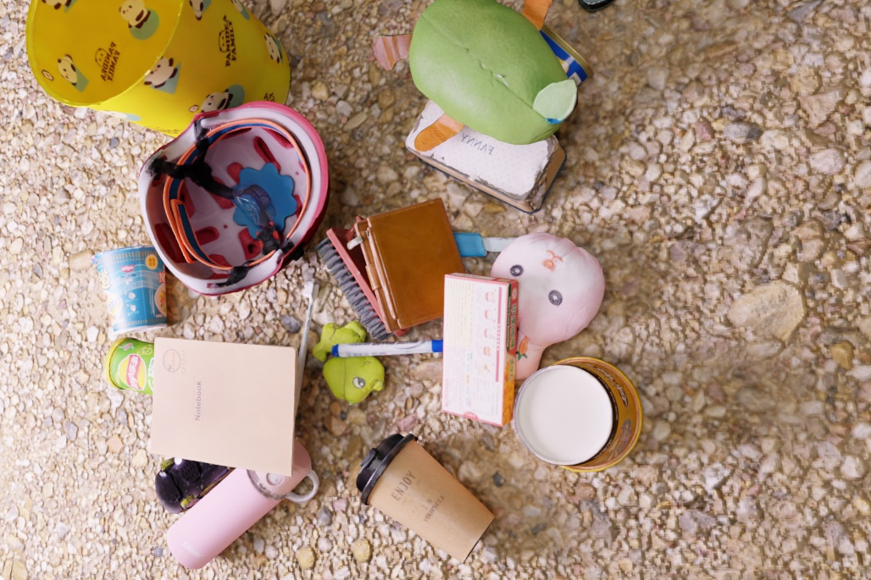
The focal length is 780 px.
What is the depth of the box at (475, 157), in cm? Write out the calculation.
Edges: (417, 118), (553, 182)
Actual size parallel to the image plane ≈ 16.9 cm
Apparent size = sqrt((553 - 417)^2 + (182 - 118)^2) = 150 px
Distance = focal length * actual size / apparent size = 780 * 16.9 / 150 = 87.9 cm
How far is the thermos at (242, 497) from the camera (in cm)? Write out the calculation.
Edges: (167, 547), (310, 457)
Actual size parallel to the image plane ≈ 20.5 cm
Apparent size = sqrt((310 - 167)^2 + (547 - 457)^2) = 169 px
Distance = focal length * actual size / apparent size = 780 * 20.5 / 169 = 94.6 cm
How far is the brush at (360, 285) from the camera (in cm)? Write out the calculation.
Edges: (327, 230), (395, 336)
Actual size parallel to the image plane ≈ 14.6 cm
Apparent size = sqrt((395 - 327)^2 + (336 - 230)^2) = 126 px
Distance = focal length * actual size / apparent size = 780 * 14.6 / 126 = 90.4 cm
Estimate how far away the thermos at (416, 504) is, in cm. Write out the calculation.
Edges: (367, 454), (482, 535)
Actual size parallel to the image plane ≈ 15.1 cm
Apparent size = sqrt((482 - 367)^2 + (535 - 454)^2) = 141 px
Distance = focal length * actual size / apparent size = 780 * 15.1 / 141 = 83.5 cm
